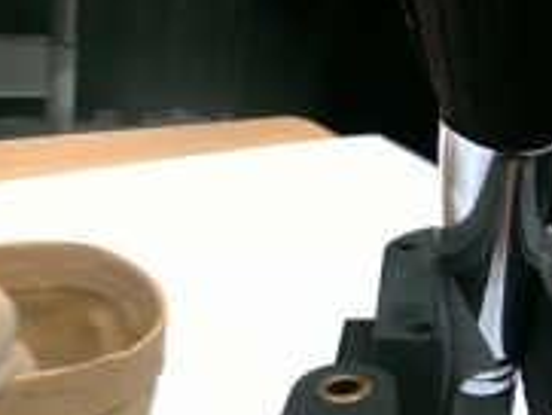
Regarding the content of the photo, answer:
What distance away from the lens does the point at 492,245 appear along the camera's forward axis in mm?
85

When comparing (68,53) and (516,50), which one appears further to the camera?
(68,53)

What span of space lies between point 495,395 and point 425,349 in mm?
22

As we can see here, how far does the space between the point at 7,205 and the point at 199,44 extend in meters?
2.141

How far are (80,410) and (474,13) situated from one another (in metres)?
0.160

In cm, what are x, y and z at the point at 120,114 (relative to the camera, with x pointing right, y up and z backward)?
(-49.8, 30.6, -240.4)

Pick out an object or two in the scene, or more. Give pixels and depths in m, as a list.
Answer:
- makeup brush (501, 193): 0.081 m

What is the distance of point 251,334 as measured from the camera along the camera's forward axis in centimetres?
33.6

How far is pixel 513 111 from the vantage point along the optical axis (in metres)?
0.075

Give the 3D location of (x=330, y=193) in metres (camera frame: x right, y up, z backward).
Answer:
(0.044, 0.010, -0.509)

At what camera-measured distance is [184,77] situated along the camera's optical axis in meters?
2.491

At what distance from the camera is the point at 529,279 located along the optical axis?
8.7 cm

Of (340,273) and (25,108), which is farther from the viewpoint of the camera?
(25,108)

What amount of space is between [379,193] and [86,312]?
1.066 ft

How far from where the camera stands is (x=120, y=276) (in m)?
0.234

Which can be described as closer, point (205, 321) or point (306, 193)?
point (205, 321)

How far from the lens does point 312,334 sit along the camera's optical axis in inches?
13.56

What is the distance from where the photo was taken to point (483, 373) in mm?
89
